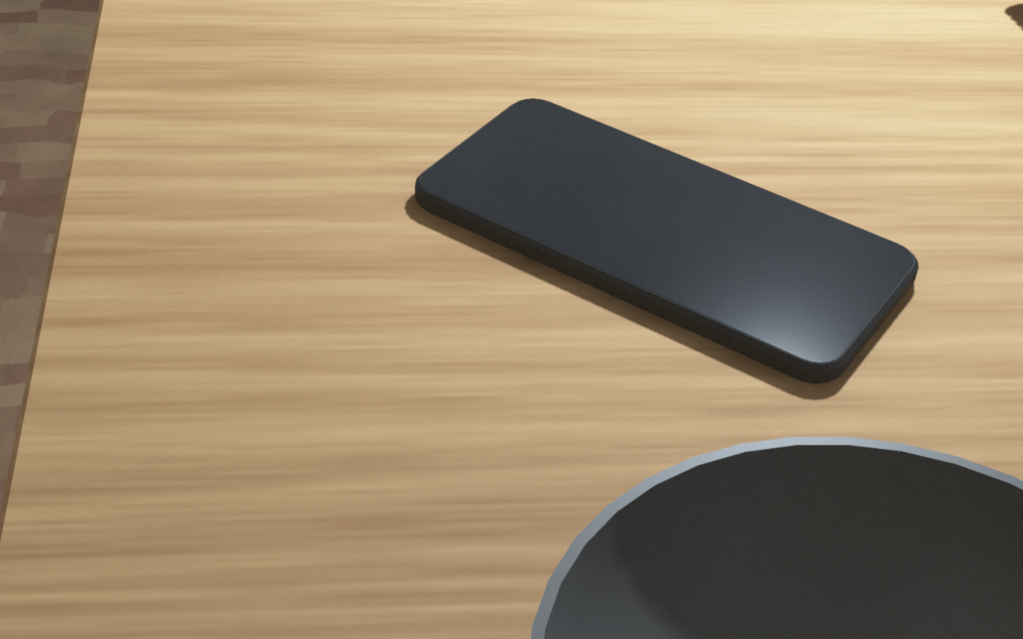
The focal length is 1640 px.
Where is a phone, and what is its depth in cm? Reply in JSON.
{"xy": [673, 237], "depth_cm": 53.9}
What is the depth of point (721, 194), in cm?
56.0
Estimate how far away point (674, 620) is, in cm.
40.5
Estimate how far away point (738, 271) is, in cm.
52.7
